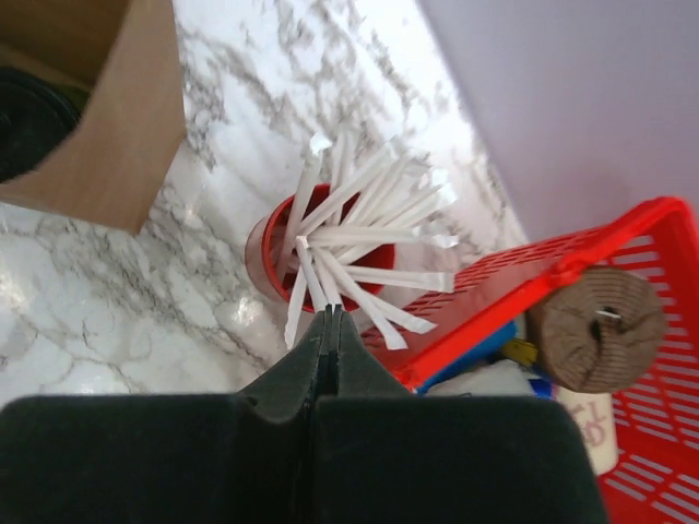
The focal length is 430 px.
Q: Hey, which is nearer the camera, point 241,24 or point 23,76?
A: point 23,76
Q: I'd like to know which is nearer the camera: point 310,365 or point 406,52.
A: point 310,365
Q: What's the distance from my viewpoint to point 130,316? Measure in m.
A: 0.425
